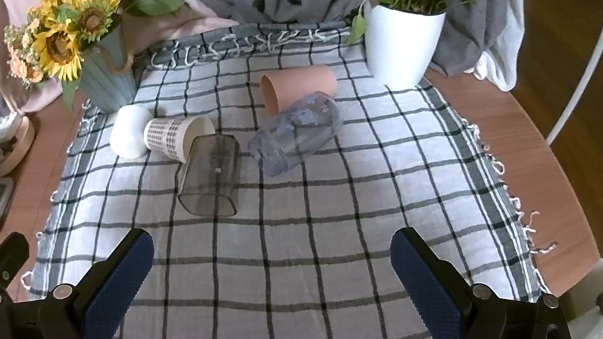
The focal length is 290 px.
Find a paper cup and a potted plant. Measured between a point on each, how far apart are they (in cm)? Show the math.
Paper cup: at (172, 136), depth: about 36.7 cm
Potted plant: at (403, 25), depth: about 36.3 cm
Offset in the image plane: about 36.3 cm
Depth offset = 36.7 - 36.3 = 0.4 cm
Distance = sqrt(offset in the image plane^2 + depth offset^2) = sqrt(36.3^2 + 0.4^2) = 36.3 cm
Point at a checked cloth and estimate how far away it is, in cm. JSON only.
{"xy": [284, 297], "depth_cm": 27.5}
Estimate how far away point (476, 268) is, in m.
0.255
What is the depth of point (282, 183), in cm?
37.1
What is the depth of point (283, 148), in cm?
34.0
